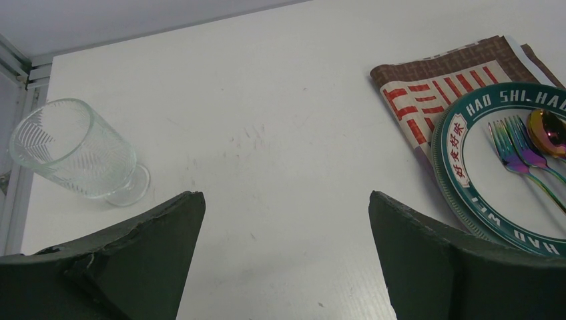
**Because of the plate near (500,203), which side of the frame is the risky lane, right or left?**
right

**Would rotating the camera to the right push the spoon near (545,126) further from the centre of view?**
no

